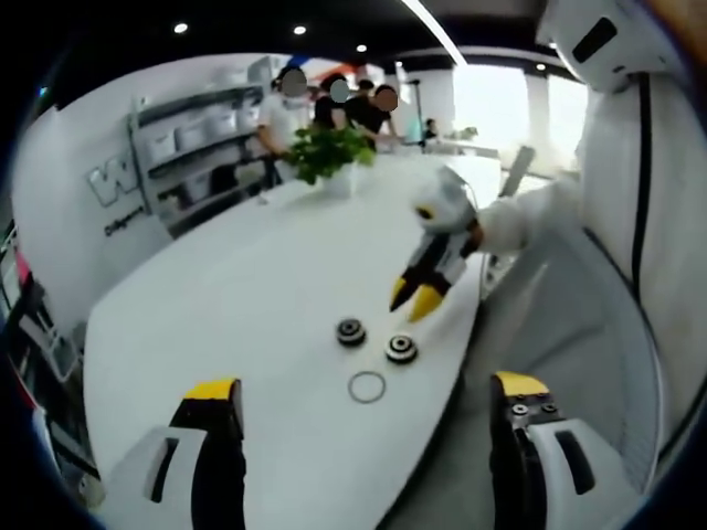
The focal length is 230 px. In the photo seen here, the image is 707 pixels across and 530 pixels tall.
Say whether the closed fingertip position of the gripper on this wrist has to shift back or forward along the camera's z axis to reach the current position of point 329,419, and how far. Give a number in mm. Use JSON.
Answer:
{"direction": "forward", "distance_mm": 114}

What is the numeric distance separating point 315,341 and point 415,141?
2.138m

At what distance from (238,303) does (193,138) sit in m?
2.028

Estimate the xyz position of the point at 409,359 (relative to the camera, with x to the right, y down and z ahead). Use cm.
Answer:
(6.1, 11.3, 27.5)

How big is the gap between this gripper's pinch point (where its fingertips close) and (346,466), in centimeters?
16.1

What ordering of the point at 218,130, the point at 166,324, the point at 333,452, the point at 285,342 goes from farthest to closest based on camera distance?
the point at 218,130 > the point at 166,324 > the point at 285,342 > the point at 333,452

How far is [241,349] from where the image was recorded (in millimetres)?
327

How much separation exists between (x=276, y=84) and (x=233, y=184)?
1.152 meters

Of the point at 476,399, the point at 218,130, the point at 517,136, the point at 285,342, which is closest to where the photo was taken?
the point at 476,399

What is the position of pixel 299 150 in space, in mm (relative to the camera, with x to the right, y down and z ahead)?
(-236, -461, 807)

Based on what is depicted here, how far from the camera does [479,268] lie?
419 mm

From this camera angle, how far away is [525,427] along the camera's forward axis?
5.0cm

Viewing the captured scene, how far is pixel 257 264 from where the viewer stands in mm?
545

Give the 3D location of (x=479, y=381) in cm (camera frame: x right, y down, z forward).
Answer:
(14.6, 13.7, 23.6)

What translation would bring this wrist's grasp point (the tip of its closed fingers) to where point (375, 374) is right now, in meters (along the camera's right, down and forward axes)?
(0.015, 0.075, 0.159)

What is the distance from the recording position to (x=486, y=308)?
0.328m

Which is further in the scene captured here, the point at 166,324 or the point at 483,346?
the point at 166,324

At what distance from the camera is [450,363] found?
26.9cm

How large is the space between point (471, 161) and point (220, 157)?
259.6 centimetres

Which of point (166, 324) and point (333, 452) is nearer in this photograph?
point (333, 452)

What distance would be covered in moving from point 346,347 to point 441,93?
543.9cm

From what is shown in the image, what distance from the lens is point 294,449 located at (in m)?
0.197

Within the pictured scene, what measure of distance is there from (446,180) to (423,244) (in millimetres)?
105

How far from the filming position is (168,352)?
1.046ft

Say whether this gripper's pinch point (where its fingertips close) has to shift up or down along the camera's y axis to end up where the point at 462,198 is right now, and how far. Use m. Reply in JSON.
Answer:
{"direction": "up", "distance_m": 0.147}

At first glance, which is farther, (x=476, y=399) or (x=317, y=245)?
(x=317, y=245)

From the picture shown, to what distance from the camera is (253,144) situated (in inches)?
96.06
